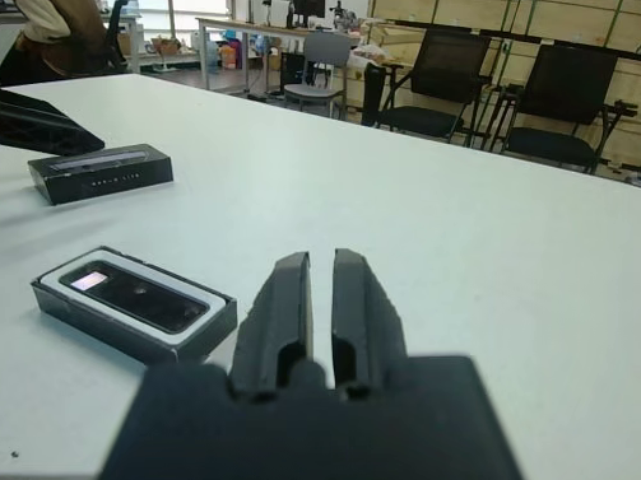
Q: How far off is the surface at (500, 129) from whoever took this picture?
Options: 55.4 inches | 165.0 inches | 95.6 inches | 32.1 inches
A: 95.6 inches
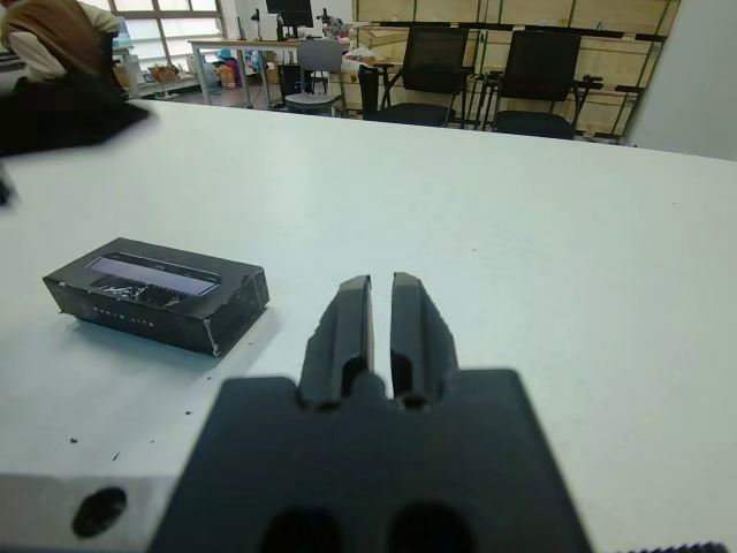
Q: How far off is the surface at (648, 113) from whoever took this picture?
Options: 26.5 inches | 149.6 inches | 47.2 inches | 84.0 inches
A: 84.0 inches
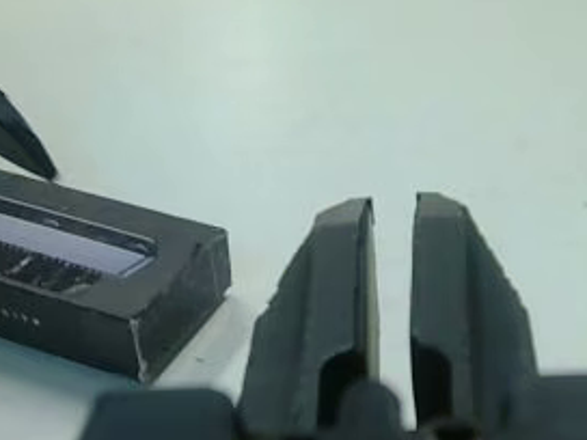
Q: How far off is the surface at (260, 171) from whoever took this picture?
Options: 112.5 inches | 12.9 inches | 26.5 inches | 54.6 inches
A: 12.9 inches
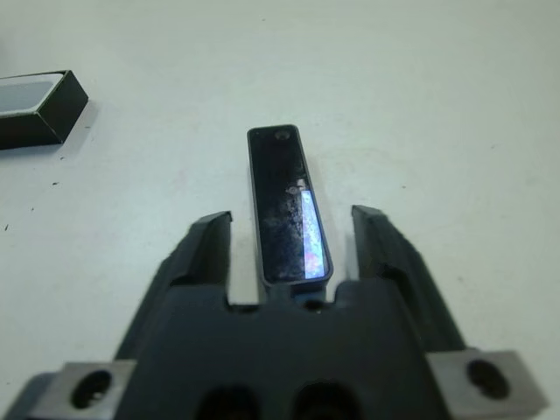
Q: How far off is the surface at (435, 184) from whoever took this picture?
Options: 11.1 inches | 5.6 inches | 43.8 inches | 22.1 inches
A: 5.6 inches
